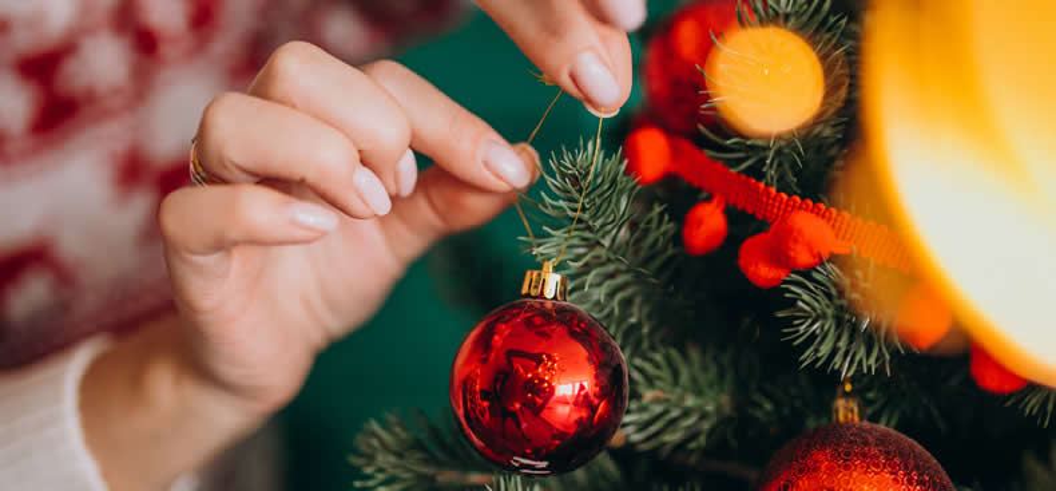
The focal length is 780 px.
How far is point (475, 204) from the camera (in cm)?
25.8
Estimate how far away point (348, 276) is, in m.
0.309
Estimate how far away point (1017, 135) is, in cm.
15.7
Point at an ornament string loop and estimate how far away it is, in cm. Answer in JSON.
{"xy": [580, 195], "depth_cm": 20.9}
